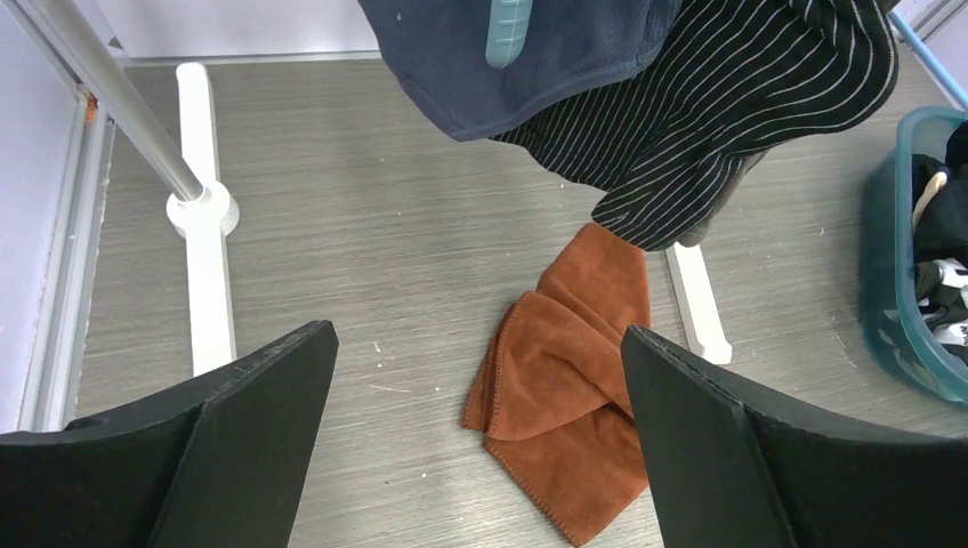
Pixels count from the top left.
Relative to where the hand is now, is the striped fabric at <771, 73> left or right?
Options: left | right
right
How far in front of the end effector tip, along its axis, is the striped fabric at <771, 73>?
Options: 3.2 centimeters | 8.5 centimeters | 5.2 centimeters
8.5 centimeters
